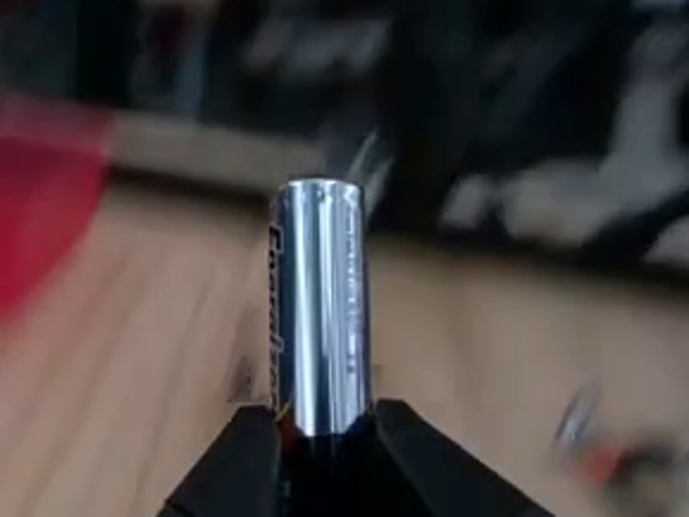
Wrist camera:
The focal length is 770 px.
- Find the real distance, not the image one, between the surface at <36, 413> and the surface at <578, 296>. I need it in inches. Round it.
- I'd say 16 inches.
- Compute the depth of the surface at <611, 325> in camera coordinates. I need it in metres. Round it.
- That's 0.58 metres.
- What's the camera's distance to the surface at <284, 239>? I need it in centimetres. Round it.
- About 12 centimetres.
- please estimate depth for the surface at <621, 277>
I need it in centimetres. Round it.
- 64 centimetres from the camera.
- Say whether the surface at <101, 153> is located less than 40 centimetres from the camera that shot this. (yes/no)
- No.
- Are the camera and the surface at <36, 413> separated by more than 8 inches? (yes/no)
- Yes.
